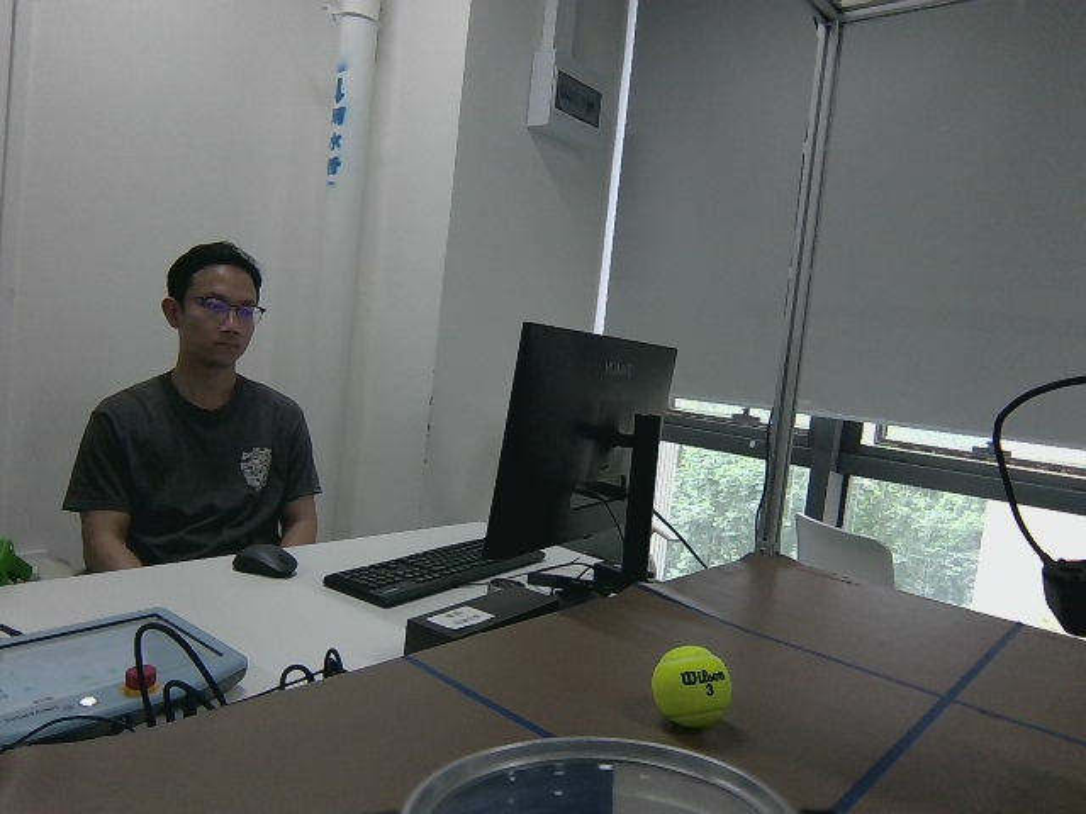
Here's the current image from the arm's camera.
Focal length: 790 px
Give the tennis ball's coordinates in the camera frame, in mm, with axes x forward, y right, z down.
(667, 126, 231)
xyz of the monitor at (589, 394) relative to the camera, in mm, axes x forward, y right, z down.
(1148, 68, -24)
